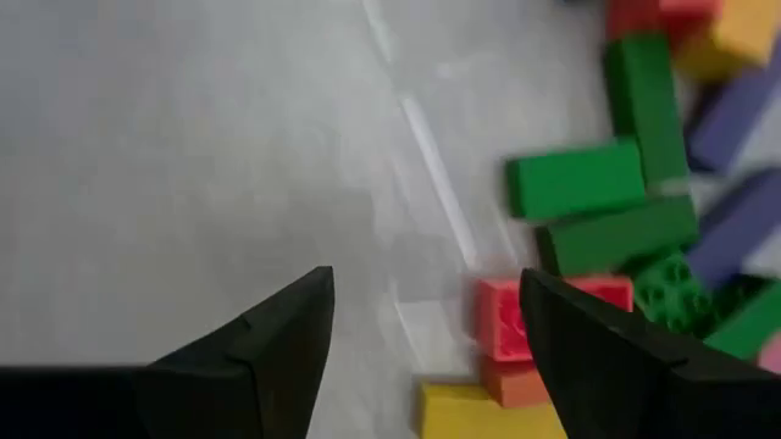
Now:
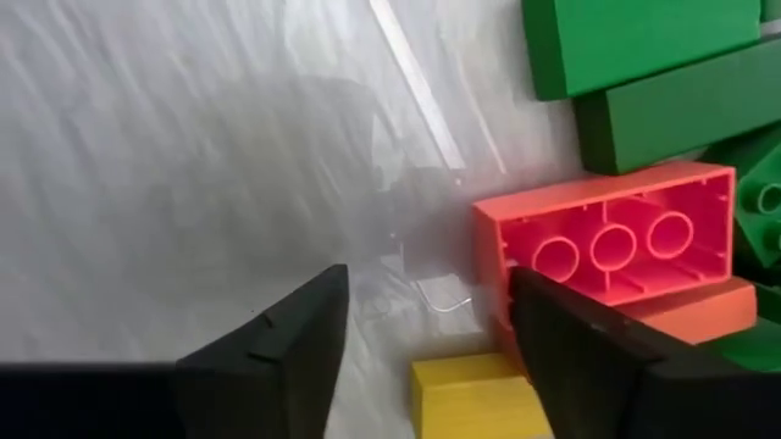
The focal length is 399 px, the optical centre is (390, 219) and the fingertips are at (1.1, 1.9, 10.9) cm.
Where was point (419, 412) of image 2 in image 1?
[422, 419]
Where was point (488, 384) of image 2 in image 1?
[474, 403]
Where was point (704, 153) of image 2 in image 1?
[613, 267]
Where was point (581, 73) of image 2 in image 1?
[538, 205]
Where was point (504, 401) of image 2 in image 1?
[484, 418]
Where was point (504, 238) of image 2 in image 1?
[500, 301]
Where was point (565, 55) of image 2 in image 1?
[526, 195]
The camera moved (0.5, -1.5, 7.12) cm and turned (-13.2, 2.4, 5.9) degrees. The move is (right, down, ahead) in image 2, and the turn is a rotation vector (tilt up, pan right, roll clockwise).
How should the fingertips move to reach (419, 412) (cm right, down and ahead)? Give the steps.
In image 1: (422, 419)
Lens distortion: small
With the camera's turn undone = (422, 419) rotated by (13.2, -2.4, -5.9) degrees = (417, 311)
Parallax in y = 311 - 412 = -101 px
Pixels from centre = 311 - 219 = 92 px
Depth = (focal length * move down - pixels from centre * move ahead) / parallax = (399 * (-1.5) - 92 * 7.12) / (-101) = (-598.5 - 655.04) / (-101) = -1253.54 / (-101) = 12.4 cm
Right of the camera = (x - centre x) * depth / focal length = (419 - 390) * 12.4 / 399 = 0.9 cm
Down from the camera = (y - centre y) * depth / focal length = (412 - 219) * 12.4 / 399 = 6.0 cm
From the fingertips = (right, down, depth) - fingertips = (0.9, 6.0, 12.4) - (1.1, 1.9, 10.9) = (-0.2, 4.1, 1.5) cm
Between the fingers? no
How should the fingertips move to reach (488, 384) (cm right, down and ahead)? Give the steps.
In image 1: (474, 403)
Lens distortion: small
With the camera's turn undone = (474, 403) rotated by (13.2, -2.4, -5.9) degrees = (464, 292)
Parallax in y = 292 - 384 = -92 px
Pixels from centre = 292 - 219 = 73 px
Depth = (focal length * move down - pixels from centre * move ahead) / parallax = (399 * (-1.5) - 73 * 7.12) / (-92) = (-598.5 - 519.76) / (-92) = -1118.26 / (-92) = 12.2 cm
Right of the camera = (x - centre x) * depth / focal length = (488 - 390) * 12.2 / 399 = 3.0 cm
Down from the camera = (y - centre y) * depth / focal length = (384 - 219) * 12.2 / 399 = 5.0 cm
From the fingertips = (right, down, depth) - fingertips = (3.0, 5.0, 12.2) - (1.1, 1.9, 10.9) = (1.9, 3.1, 1.3) cm
Between the fingers? no
